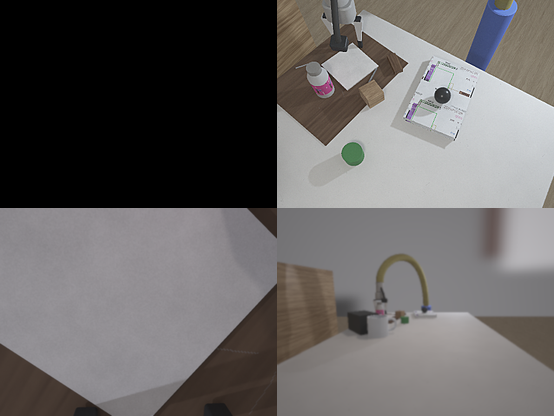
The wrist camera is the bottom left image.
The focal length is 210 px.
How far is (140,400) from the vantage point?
0.099 meters

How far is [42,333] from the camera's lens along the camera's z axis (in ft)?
0.294

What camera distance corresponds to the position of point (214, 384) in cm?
10.4

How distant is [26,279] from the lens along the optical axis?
84 mm

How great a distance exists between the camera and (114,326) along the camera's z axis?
0.090 metres

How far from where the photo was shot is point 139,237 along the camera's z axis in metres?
0.082

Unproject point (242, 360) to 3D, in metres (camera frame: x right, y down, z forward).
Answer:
(0.049, 0.023, 0.101)

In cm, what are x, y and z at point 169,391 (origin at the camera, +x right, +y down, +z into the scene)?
(1.4, 3.7, 9.9)

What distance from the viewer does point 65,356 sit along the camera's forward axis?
0.092 m

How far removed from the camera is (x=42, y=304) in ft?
0.285

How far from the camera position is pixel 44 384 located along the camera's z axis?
0.327 feet

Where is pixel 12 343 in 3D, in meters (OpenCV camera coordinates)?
(-0.053, 0.013, 0.090)
